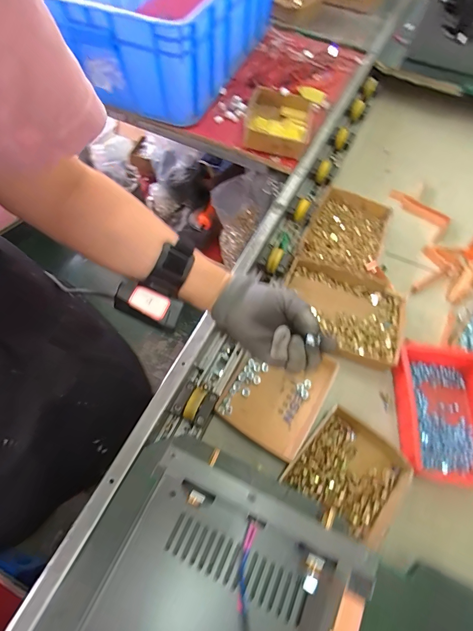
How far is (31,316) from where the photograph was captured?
375 mm

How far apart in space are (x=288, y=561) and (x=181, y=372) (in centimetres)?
25.7

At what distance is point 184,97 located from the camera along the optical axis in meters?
0.730

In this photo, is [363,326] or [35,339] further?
[363,326]

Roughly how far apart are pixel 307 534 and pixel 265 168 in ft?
2.323

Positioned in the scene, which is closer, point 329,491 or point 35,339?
point 35,339

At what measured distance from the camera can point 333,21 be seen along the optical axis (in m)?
1.116

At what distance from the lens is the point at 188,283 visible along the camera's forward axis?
375 millimetres

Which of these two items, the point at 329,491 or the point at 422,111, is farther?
the point at 422,111

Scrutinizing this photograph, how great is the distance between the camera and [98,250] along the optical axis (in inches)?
13.40

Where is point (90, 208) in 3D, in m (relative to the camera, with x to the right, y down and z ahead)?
(-0.140, -0.103, 0.325)

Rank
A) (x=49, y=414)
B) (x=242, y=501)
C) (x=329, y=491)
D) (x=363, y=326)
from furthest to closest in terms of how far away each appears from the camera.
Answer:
(x=363, y=326), (x=329, y=491), (x=49, y=414), (x=242, y=501)

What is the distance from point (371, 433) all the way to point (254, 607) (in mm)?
269

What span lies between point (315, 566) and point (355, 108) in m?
1.022

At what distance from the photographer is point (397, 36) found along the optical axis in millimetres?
1047

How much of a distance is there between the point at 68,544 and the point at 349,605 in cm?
30.0

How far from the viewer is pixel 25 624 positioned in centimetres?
34.3

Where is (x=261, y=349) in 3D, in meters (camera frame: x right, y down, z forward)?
(0.028, 0.038, 0.376)

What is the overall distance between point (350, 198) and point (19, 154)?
26.64 inches

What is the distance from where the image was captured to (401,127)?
1004mm

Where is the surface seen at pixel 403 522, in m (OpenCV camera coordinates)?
(0.248, 0.307, 0.504)

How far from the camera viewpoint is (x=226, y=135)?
2.561 ft

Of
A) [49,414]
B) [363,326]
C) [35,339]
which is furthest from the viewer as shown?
[363,326]
